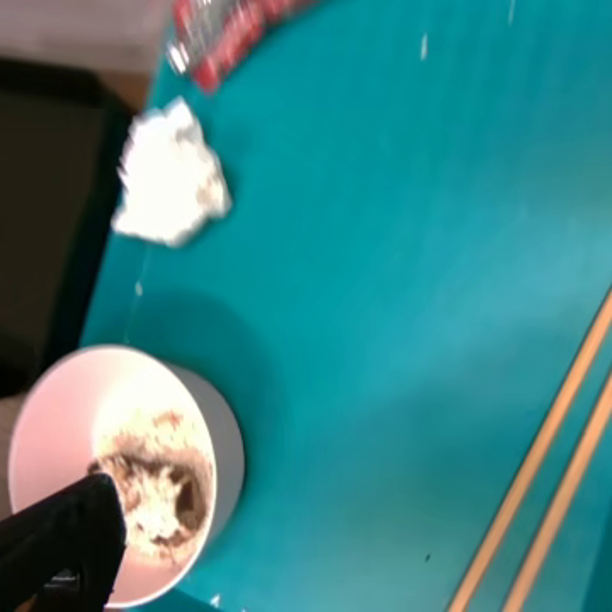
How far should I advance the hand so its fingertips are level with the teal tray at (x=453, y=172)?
8 in
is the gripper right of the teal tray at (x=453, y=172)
nope
